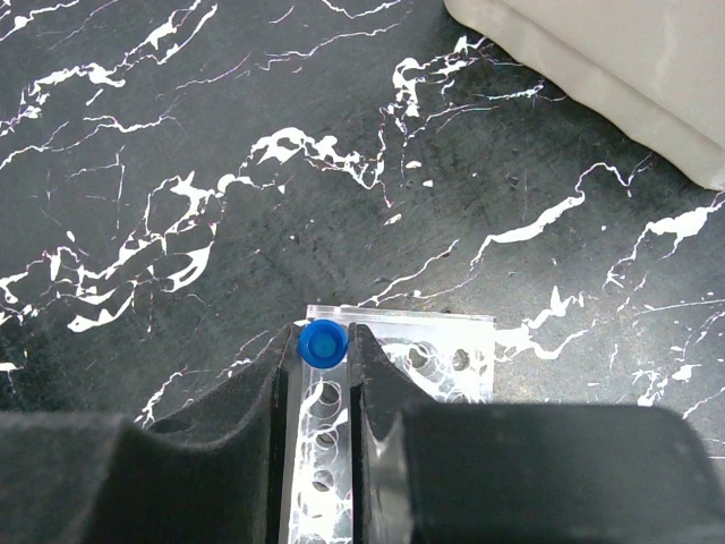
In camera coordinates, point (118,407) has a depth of 22.7 centimetres.
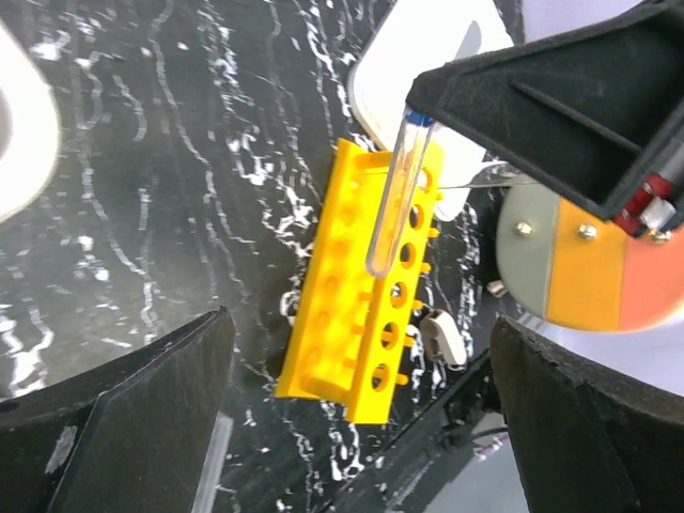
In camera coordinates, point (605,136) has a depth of 15.1 centimetres.
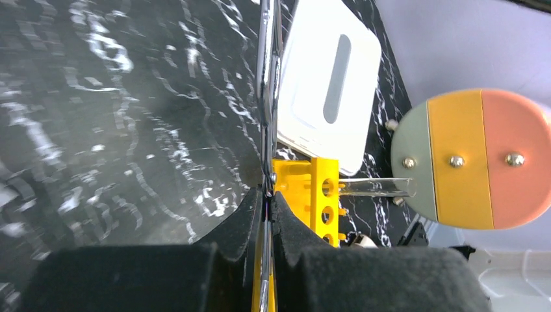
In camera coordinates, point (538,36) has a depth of 48.7 centimetres.
